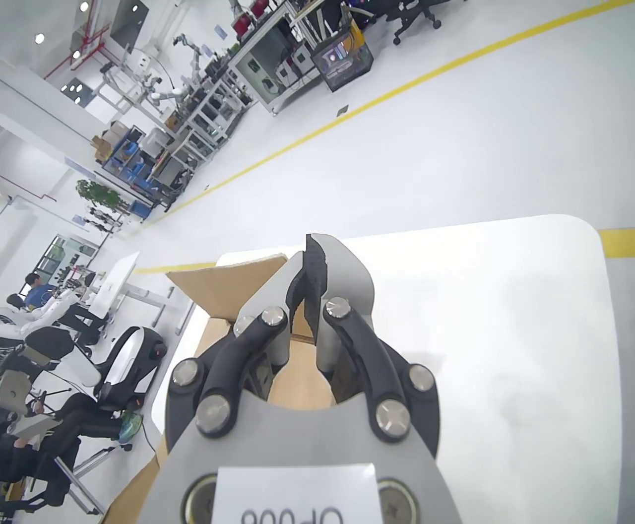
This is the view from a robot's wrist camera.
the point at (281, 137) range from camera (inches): 113.3
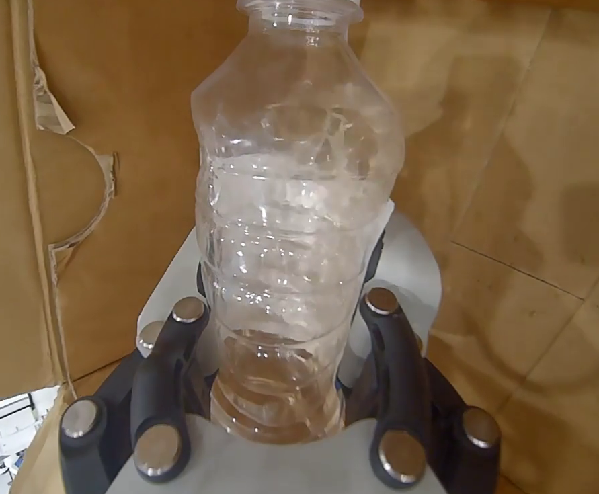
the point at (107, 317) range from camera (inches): 6.8
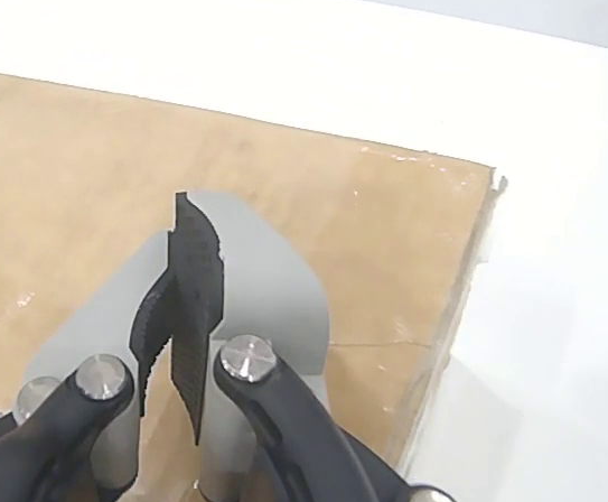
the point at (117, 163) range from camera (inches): 7.0
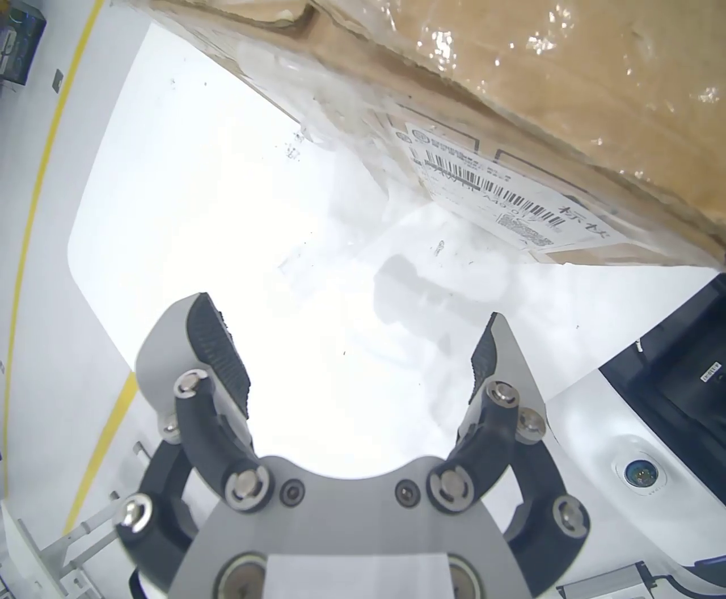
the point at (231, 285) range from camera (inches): 12.2
